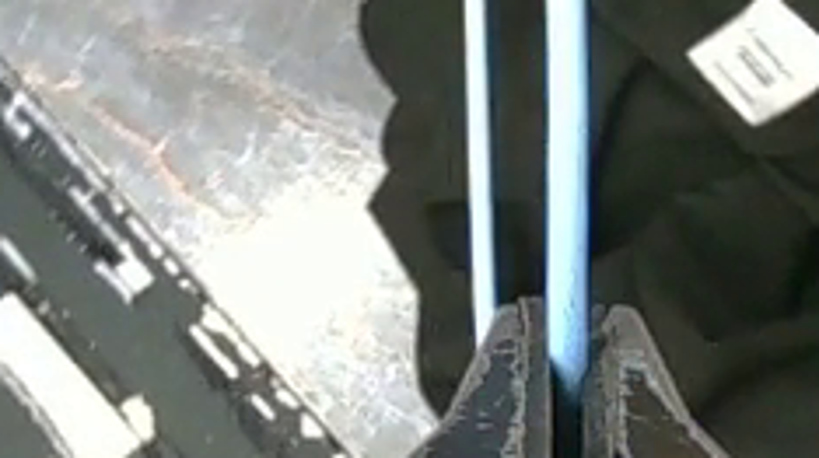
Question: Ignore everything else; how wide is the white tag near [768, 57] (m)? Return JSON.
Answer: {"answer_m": 0.032}

